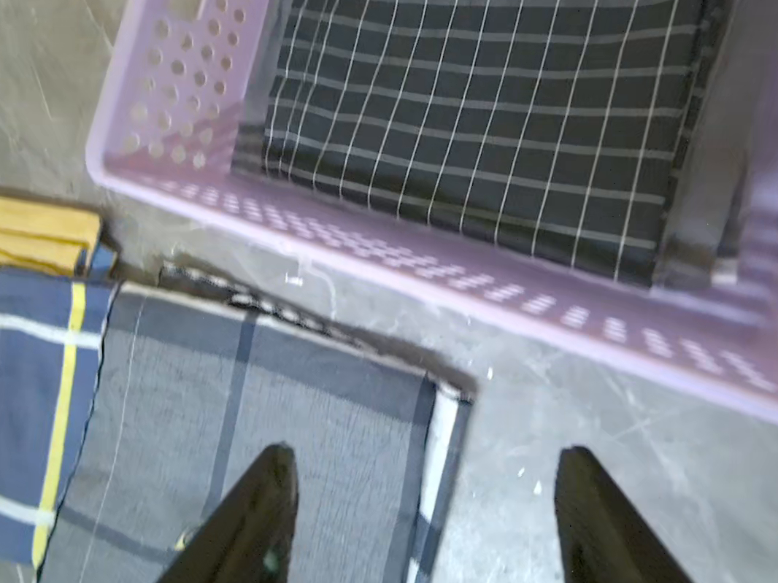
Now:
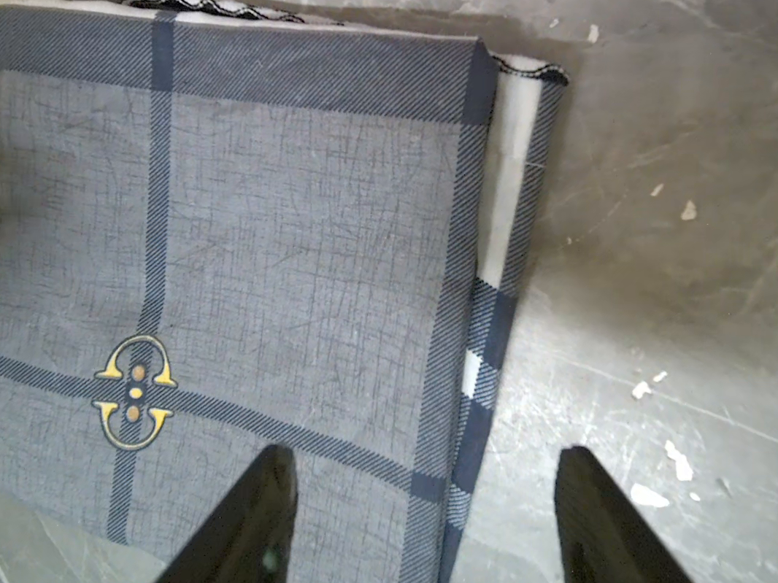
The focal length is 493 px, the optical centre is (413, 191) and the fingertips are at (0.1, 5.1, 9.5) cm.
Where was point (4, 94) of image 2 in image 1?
[145, 352]
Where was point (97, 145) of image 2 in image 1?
[196, 391]
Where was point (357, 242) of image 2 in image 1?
[349, 478]
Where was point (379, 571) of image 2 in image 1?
out of view
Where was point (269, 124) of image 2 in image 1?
[304, 397]
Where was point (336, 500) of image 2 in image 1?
out of view
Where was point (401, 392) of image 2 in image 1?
out of view
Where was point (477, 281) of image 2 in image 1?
[418, 515]
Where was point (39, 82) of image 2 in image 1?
[168, 348]
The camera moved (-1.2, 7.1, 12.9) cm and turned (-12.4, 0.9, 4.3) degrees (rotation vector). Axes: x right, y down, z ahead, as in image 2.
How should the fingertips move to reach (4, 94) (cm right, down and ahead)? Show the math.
Match in image 1: (145, 352)
Lens distortion: small, but non-square pixels can throw off triangulation
Estimated depth ≈ 18.7 cm
Right of the camera ≈ -15.6 cm
Down from the camera ≈ -3.4 cm
From the fingertips = (right, down, depth) − fingertips = (-15.6, -3.4, 18.7) − (0.1, 5.1, 9.5) = (-15.7, -8.5, 9.2) cm
Between the fingers? no
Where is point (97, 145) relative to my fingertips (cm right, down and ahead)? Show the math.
Match in image 1: (196, 391)
Lens distortion: small, but non-square pixels can throw off triangulation
Estimated depth ≈ 18.2 cm
Right of the camera = (x − centre x) × depth / focal length = (97 − 413) × 18.2 / 493 = -11.7 cm
Down from the camera = (y − centre y) × depth / focal length = (145 − 191) × 18.2 / 493 = -1.7 cm
From the fingertips = (right, down, depth) − fingertips = (-11.7, -1.7, 18.2) − (0.1, 5.1, 9.5) = (-11.8, -6.8, 8.7) cm
Between the fingers? no
